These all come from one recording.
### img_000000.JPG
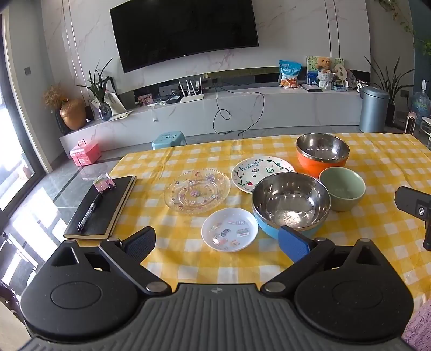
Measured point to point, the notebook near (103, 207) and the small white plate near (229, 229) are 12 inches apart.
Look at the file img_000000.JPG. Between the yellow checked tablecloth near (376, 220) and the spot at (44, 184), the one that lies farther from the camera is the spot at (44, 184).
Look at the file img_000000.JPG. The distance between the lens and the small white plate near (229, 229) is 14 inches.
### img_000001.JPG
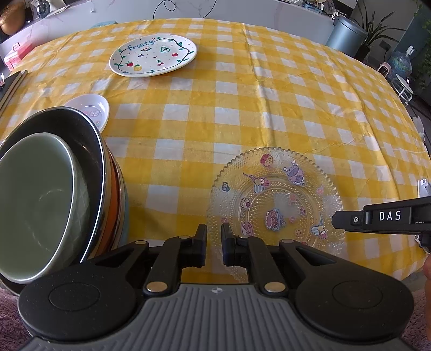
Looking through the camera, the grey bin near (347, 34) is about 35 inches away.
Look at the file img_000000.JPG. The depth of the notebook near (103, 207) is 16 inches.
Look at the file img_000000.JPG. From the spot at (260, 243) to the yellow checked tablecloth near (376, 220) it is 9 inches.
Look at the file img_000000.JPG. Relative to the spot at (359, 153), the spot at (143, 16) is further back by 28 inches.
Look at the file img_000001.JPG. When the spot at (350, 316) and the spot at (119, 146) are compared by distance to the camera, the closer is the spot at (350, 316).
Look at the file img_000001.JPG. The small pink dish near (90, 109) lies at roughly 9 inches from the camera.
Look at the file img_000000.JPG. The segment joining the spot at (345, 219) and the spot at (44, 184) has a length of 98 inches.
